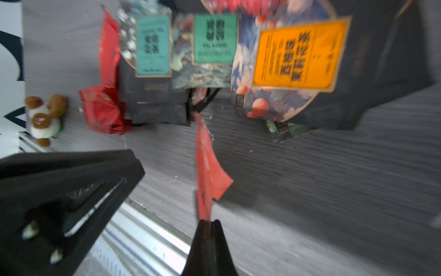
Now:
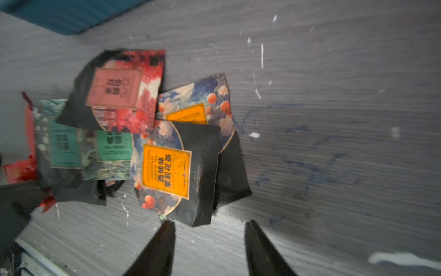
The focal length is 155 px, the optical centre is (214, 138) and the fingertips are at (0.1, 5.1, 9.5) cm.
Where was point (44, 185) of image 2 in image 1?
[125, 100]
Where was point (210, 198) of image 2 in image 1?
[370, 86]
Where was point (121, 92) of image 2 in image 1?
out of view
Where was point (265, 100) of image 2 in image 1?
out of view
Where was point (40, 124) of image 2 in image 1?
[125, 27]
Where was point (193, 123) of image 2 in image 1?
out of view
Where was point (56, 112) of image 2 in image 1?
[146, 10]
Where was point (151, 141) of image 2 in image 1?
[273, 24]
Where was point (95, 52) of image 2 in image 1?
out of view
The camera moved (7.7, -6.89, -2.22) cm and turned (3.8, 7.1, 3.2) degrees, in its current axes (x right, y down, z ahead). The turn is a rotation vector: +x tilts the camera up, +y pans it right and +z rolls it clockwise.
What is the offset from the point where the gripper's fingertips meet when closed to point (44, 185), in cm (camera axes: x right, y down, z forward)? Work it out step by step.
In image 1: (125, 100)
Lens distortion: small, but non-square pixels can throw off triangulation
Depth ≈ 17.5 cm
Right of the camera ≈ -19.3 cm
Down from the camera ≈ 4.9 cm
Offset = (right, down, depth) - fingertips = (-19.3, 4.9, 17.5) - (0.1, 5.1, 9.5) = (-19.4, -0.2, 8.0) cm
Would closing now pinch that exact spot? no
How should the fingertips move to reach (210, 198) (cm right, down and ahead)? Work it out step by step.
In image 1: (370, 86)
Lens distortion: small
Without the rotation = (370, 86) rotated by (-3.8, -7.1, -3.2) degrees = (331, 95)
Disparity in x = 331 - 210 = 121 px
Pixels from centre = 331 - 214 = 117 px
Depth = (focal length × move right - pixels from centre × move ahead) / disparity = (155 × 7.7 - 117 × (-2.22)) / 121 = (1193.5 - (-259.74)) / 121 = 1453.24 / 121 = 12.0 cm
Right of the camera ≈ -0.2 cm
Down from the camera ≈ 4.3 cm
Offset = (right, down, depth) - fingertips = (-0.2, 4.3, 12.0) - (0.1, 5.1, 9.5) = (-0.3, -0.8, 2.5) cm
Would closing now pinch that exact spot? no
